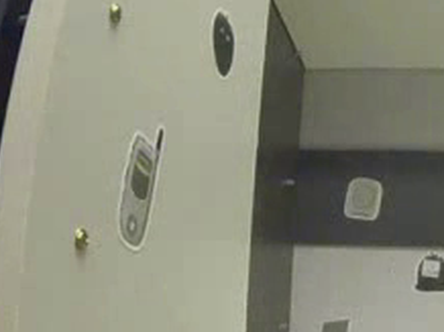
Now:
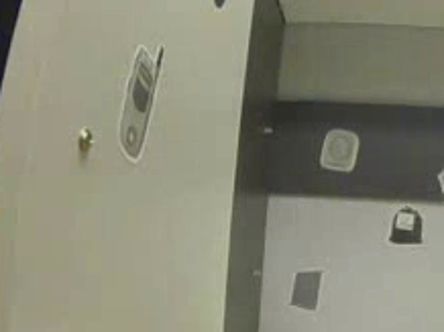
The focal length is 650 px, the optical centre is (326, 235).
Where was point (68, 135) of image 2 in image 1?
[64, 234]
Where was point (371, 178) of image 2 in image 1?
[396, 226]
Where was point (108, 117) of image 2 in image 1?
[107, 207]
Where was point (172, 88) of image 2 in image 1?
[174, 166]
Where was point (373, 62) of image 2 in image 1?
[394, 106]
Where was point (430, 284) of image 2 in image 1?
out of view
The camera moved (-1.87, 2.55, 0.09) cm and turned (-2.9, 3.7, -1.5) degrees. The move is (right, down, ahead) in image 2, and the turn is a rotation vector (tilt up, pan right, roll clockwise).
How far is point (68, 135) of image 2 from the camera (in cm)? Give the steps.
In image 1: (64, 234)
Lens distortion: too large to triangulate
Depth ≈ 22.0 cm
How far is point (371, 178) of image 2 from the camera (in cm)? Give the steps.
In image 1: (396, 226)
Lens distortion: too large to triangulate
Depth ≈ 76.3 cm
